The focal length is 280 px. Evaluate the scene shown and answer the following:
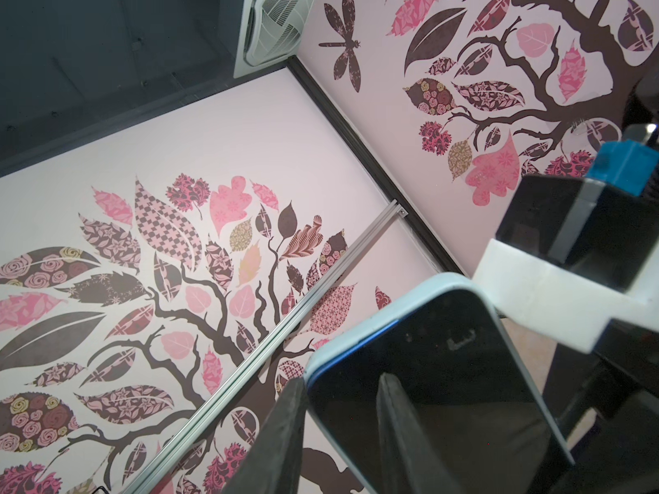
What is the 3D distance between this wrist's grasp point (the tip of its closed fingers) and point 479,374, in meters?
0.05

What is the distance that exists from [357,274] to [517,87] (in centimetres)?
52.6

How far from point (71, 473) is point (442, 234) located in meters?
0.92

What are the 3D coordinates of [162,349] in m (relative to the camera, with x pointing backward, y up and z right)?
(-0.540, -0.179, -0.313)

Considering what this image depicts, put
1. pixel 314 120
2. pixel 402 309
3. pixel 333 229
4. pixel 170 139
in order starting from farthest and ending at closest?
1. pixel 314 120
2. pixel 333 229
3. pixel 170 139
4. pixel 402 309

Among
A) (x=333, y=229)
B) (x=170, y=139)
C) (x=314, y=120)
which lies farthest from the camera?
(x=314, y=120)

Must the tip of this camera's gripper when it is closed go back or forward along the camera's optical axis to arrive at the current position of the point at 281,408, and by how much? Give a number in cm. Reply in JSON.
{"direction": "back", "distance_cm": 1.7}

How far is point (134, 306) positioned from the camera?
0.54 meters

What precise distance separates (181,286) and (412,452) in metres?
0.60

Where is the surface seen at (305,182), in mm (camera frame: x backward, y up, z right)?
(-763, 169, -64)

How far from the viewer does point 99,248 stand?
53.3cm

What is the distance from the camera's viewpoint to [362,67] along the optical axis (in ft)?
2.31

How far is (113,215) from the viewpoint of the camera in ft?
1.81

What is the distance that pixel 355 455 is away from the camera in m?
0.10

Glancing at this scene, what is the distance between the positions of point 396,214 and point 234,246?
50.2 cm

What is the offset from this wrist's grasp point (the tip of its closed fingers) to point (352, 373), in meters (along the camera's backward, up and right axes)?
(-0.002, 0.006, 0.006)

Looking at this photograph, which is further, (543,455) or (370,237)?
(370,237)

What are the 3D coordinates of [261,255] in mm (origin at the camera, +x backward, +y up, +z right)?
(-662, -18, -159)

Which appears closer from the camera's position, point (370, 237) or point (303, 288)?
point (303, 288)

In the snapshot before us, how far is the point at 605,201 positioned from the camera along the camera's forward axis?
0.241 feet

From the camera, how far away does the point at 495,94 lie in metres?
0.54

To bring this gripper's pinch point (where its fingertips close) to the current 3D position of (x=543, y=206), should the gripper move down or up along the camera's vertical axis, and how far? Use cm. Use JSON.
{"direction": "up", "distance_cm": 5.9}

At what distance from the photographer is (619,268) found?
7.8 cm

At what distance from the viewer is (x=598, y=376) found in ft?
0.38

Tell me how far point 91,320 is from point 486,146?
2.791ft

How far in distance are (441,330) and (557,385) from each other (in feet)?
0.28

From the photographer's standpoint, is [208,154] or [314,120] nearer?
[208,154]
